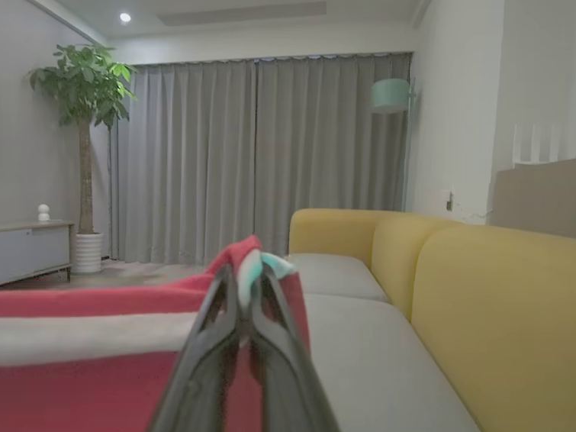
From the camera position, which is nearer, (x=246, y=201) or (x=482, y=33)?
(x=482, y=33)

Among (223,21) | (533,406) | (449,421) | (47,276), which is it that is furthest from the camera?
(223,21)

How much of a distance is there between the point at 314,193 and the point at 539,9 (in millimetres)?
2229

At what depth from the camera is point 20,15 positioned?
2664 mm

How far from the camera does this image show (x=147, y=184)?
12.385 feet

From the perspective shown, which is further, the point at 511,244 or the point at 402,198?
the point at 402,198

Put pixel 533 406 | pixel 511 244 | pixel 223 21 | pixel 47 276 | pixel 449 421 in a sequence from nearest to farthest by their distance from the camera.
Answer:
1. pixel 533 406
2. pixel 449 421
3. pixel 511 244
4. pixel 47 276
5. pixel 223 21

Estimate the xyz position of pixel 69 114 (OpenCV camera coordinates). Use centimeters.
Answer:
(-185.9, -87.1, 306.3)

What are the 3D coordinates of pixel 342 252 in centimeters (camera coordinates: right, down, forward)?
(38.3, 26.1, 272.5)

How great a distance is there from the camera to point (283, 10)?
3368 millimetres

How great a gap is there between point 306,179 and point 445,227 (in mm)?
2214

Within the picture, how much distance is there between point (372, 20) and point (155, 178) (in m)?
2.50

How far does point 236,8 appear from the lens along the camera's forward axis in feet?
10.79

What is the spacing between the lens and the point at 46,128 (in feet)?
9.60

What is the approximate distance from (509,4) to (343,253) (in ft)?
5.34

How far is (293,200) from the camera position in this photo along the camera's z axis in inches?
143.80

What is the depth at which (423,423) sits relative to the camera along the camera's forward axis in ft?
2.16

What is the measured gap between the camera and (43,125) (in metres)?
2.89

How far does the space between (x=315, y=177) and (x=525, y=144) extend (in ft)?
7.05

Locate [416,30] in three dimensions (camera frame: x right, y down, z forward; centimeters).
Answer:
(109.3, -159.3, 349.6)

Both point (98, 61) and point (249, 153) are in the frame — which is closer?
point (98, 61)

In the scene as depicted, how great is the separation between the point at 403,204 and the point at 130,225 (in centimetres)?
270.7

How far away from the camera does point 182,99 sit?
146.83 inches
